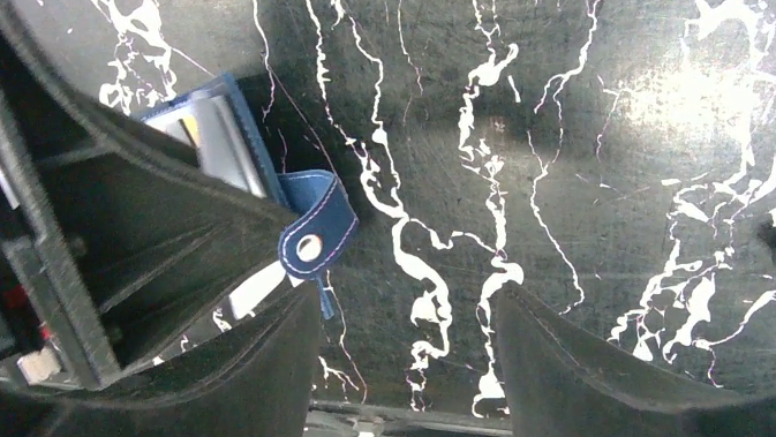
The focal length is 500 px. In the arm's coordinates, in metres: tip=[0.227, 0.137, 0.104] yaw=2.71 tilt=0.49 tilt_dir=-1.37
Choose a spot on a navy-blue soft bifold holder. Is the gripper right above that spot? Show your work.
Navy-blue soft bifold holder: at (206, 119)
Going straight down, the gripper lands at: (467, 177)
Gap right in the picture: about -0.106 m
Gap up in the picture: about 0.028 m
Picture right, in the arm's axes = (cos(yaw), sin(yaw)) = (cos(2.71), sin(2.71)) = (-0.908, 0.418)
Picture up, in the arm's axes = (-sin(yaw), cos(yaw)) = (-0.418, -0.908)
Move = gap right * picture right + gap up * picture up = -0.106 * (-0.908, 0.418) + 0.028 * (-0.418, -0.908) = (0.085, -0.070) m
New position = tip + move = (0.227, 0.137) + (0.085, -0.070) = (0.312, 0.067) m
Length of the move = sqrt(0.085^2 + (-0.070)^2) = 0.110 m
Lined up (within 0.02 m)? 0.110 >= 0.02, so no
